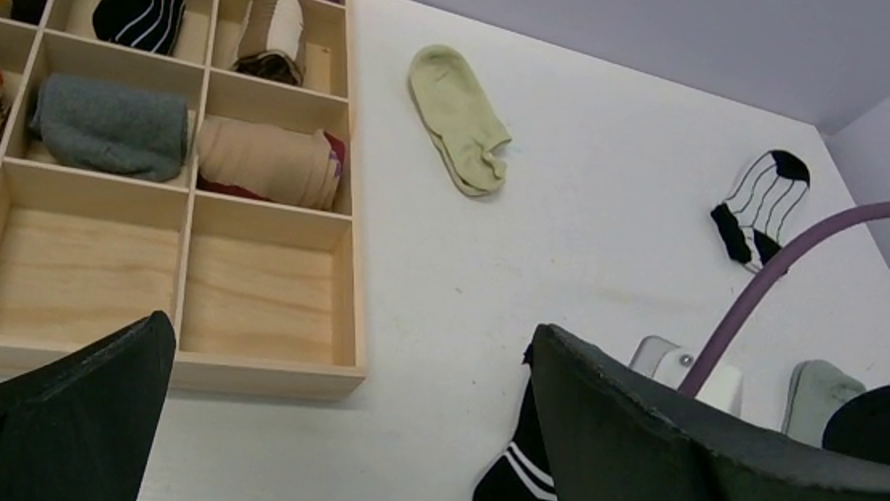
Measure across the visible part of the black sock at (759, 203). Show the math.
Physical size: about 6.8 cm
Edge pixels: (737, 184), (783, 224)
Size in pixels = sqrt((783 - 737)^2 + (224 - 184)^2) = 61 px
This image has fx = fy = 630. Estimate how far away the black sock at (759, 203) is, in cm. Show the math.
Depth = focal length * physical size / size in pixels = 630 * 6.8 / 61 = 70.2 cm
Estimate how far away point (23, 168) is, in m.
0.368
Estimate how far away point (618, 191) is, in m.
0.631
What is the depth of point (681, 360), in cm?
28.2
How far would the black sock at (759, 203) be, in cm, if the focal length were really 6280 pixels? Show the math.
Depth = focal length * physical size / size in pixels = 6280 * 6.8 / 61 = 700.1 cm
